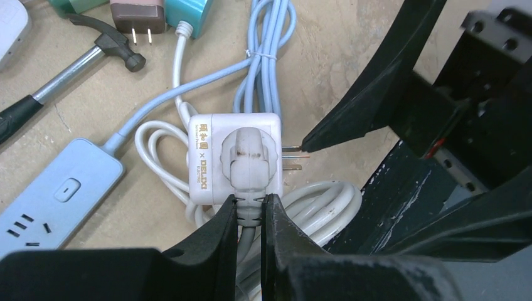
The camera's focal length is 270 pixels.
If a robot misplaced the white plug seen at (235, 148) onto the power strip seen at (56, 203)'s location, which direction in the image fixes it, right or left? right
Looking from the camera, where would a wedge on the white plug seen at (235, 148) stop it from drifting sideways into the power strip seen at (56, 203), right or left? left
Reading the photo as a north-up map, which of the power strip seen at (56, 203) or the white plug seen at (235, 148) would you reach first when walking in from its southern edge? the power strip
